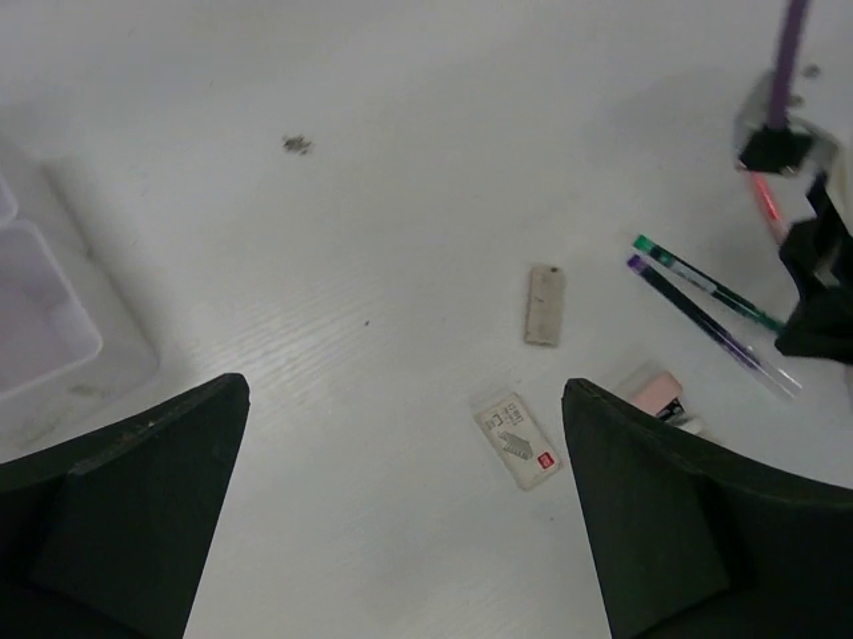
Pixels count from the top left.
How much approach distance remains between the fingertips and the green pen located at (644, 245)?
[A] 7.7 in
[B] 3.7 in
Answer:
A
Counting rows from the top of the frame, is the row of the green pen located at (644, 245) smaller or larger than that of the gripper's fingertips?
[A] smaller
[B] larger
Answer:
A
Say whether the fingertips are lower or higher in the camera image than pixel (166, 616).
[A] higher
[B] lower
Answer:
A
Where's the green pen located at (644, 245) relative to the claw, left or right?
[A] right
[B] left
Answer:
A
